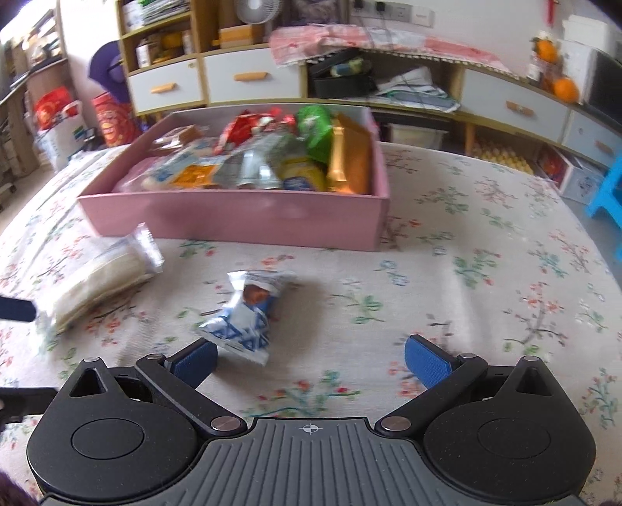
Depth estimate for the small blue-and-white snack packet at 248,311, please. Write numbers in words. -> Fifteen centimetres.
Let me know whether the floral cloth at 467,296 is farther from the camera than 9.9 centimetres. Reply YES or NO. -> YES.
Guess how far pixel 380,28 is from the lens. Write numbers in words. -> Seventy-one centimetres.
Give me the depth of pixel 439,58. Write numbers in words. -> Sixty-nine centimetres.
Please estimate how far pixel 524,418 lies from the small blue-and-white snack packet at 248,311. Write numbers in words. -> Thirteen centimetres.
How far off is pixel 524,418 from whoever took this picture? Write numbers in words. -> Five centimetres.
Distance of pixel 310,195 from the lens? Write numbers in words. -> Seventeen centimetres.
